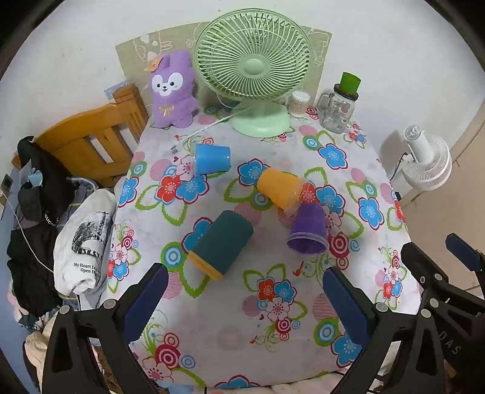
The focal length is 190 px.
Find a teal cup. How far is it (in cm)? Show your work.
Position in the image: (222, 242)
Edges: (201, 270), (243, 216)
Size in the image = sqrt((243 - 201)**2 + (270 - 216)**2) = 68 px
Physical size ~ 10.9 cm
Depth = focal length * physical size / size in the image = 190 * 10.9 / 68 = 30.5 cm
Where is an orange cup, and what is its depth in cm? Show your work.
Position in the image: (280, 189)
Edges: (272, 202), (288, 172)
Size in the image = sqrt((288 - 272)**2 + (202 - 172)**2) = 34 px
Physical size ~ 6.2 cm
Depth = focal length * physical size / size in the image = 190 * 6.2 / 34 = 34.6 cm
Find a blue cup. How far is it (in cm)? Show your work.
Position in the image: (212, 159)
Edges: (212, 144), (212, 174)
Size in the image = 174 - 144 = 30 px
Physical size ~ 6.2 cm
Depth = focal length * physical size / size in the image = 190 * 6.2 / 30 = 39.3 cm
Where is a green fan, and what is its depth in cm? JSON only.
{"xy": [254, 70], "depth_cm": 25.2}
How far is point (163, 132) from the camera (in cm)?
47.1
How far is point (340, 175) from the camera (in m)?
0.408
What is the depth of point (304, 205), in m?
0.324
